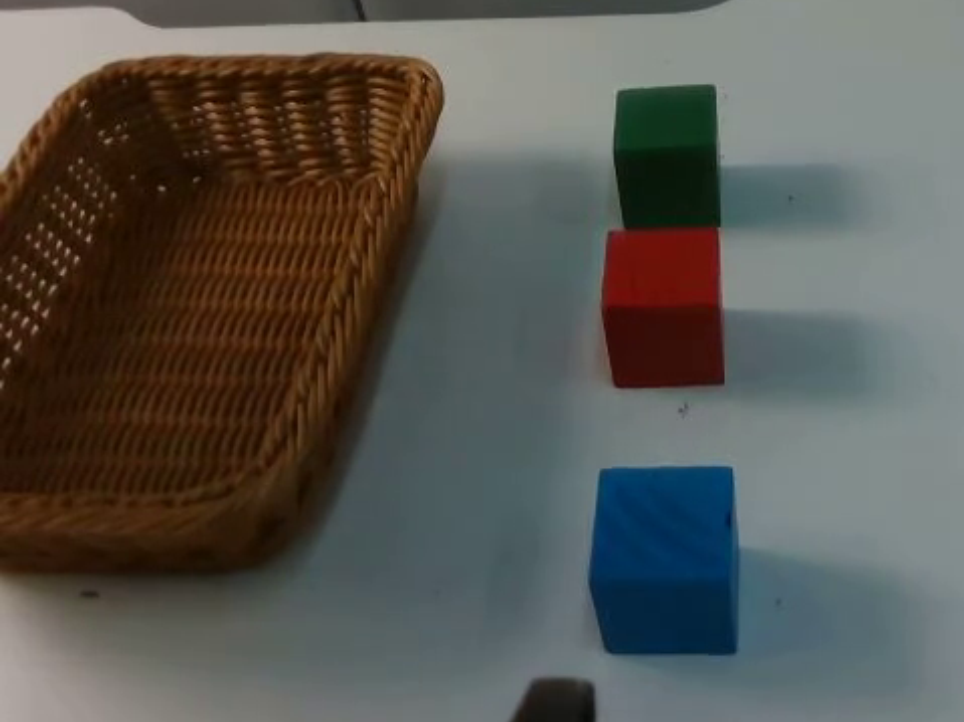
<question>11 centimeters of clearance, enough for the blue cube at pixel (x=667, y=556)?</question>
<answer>yep</answer>
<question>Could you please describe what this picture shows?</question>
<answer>A brown wicker basket sits on a white surface beside a row of green, red and blue blocks.</answer>
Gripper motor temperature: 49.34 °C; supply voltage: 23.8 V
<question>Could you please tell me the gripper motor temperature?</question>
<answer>The gripper motor temperature is 49.34 °C.</answer>
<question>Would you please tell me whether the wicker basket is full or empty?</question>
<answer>It looks empty.</answer>
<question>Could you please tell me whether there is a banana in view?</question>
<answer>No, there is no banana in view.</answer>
